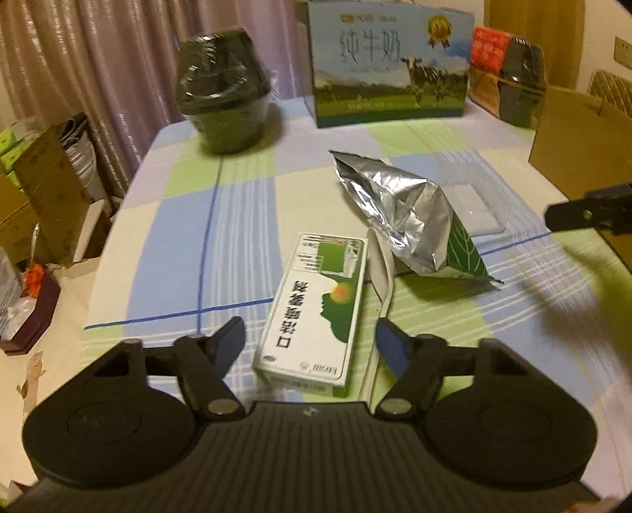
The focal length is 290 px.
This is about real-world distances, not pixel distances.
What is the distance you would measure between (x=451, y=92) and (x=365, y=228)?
334mm

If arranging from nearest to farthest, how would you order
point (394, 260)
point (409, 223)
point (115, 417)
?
point (115, 417) < point (409, 223) < point (394, 260)

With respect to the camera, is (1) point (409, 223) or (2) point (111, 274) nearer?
(1) point (409, 223)

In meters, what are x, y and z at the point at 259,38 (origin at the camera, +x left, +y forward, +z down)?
(0.225, 1.037, -0.937)

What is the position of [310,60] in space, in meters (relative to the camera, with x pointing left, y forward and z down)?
(0.000, 0.344, -0.262)

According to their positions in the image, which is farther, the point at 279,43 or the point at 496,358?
the point at 279,43

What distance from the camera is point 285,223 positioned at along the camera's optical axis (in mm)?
286

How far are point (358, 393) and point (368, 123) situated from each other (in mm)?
392

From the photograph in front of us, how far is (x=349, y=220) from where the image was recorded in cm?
28.1

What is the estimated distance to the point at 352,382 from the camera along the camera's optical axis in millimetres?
178

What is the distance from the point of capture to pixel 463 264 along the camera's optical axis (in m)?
0.20

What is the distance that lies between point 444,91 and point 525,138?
176 mm

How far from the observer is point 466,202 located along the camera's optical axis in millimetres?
287

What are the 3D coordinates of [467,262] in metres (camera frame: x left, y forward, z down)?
(-0.118, 0.200, 0.009)

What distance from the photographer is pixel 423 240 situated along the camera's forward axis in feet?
0.67

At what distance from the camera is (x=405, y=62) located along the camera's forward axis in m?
0.36

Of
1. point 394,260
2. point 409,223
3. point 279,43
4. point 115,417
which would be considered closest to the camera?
point 115,417

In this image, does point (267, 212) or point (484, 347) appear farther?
point (267, 212)

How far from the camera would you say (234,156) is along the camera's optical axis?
1.273 feet

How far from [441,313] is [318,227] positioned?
13.6cm

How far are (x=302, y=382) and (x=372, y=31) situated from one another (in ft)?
1.38

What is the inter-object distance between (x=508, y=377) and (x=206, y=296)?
0.727ft

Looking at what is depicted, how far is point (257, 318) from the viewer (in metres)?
0.22
